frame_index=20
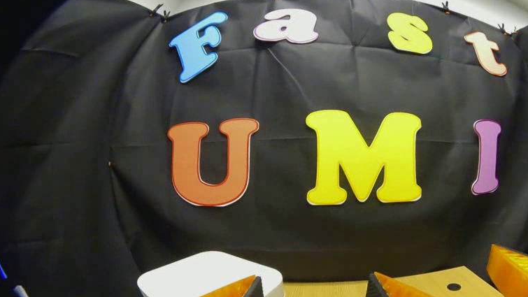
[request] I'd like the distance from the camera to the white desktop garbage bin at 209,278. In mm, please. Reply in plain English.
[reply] Approximately 294 millimeters.
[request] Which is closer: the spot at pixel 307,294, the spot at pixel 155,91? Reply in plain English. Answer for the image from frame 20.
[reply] The spot at pixel 307,294 is nearer the lens.
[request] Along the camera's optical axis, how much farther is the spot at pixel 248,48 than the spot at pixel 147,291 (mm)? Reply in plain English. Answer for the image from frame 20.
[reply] 447 millimeters, approximately.
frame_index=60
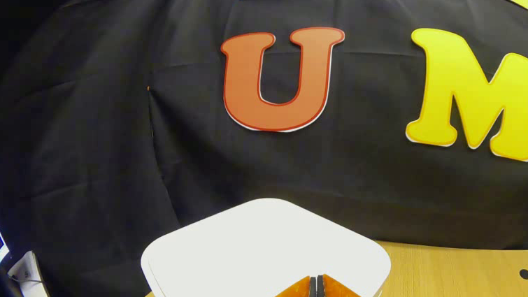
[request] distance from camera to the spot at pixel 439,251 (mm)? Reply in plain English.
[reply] Depth: 388 millimeters.
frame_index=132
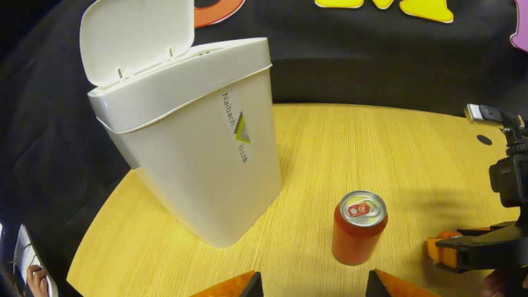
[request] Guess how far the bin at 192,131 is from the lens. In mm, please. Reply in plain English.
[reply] 209 millimeters from the camera.
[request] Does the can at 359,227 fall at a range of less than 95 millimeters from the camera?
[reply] No
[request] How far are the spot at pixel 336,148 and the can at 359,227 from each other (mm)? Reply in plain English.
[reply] About 284 millimeters, straight-line.
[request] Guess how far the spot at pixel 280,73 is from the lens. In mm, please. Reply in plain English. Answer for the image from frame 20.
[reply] Its depth is about 654 millimeters.
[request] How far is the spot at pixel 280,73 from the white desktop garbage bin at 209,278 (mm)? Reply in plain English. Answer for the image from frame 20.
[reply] Around 622 millimeters.
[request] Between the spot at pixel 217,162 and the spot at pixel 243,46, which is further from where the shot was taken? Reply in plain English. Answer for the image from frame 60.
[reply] The spot at pixel 217,162 is further.
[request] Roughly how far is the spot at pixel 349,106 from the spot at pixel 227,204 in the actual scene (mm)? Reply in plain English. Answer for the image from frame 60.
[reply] approx 482 millimeters
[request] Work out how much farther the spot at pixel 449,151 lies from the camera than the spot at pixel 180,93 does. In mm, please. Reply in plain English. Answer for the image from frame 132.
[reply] by 211 millimeters
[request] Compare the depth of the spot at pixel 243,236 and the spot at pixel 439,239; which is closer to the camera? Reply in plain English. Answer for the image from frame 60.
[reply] The spot at pixel 243,236, it seems.
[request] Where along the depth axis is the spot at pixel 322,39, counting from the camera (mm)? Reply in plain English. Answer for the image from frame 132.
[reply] Roughly 464 millimeters.
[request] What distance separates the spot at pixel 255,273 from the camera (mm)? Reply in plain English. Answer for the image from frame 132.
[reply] It's roughly 130 millimeters from the lens.
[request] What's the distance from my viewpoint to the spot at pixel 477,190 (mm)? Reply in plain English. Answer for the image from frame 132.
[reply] Maybe 289 millimeters.
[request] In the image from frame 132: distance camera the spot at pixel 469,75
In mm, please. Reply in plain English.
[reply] Its depth is about 365 millimeters.
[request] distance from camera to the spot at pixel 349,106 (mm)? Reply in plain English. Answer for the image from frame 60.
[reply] 421 millimeters or so.
